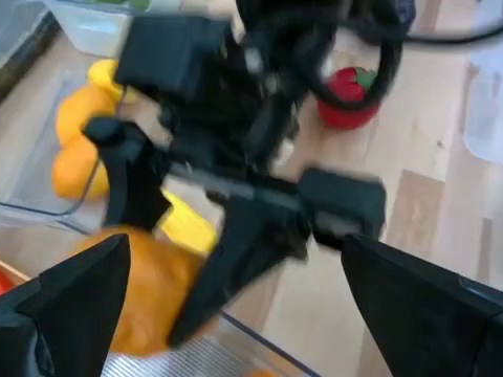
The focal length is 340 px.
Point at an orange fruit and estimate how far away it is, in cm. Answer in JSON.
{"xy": [89, 103], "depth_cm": 37.1}
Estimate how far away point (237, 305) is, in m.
0.335
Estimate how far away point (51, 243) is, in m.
0.364
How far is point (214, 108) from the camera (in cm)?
16.4
